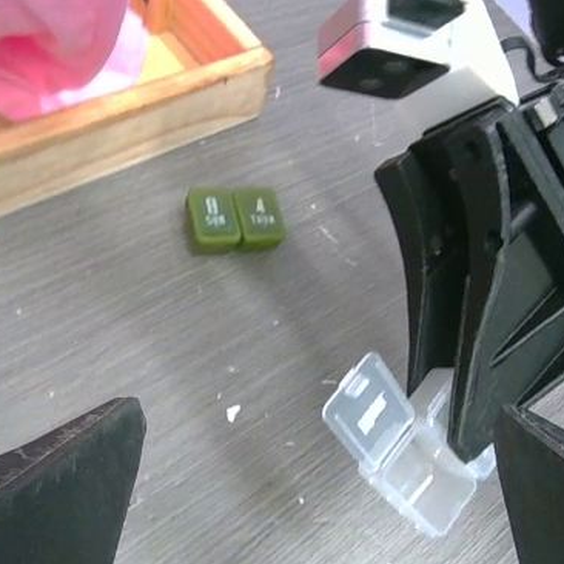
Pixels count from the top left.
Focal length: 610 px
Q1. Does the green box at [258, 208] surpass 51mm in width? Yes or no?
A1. no

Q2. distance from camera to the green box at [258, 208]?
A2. Roughly 38.7cm.

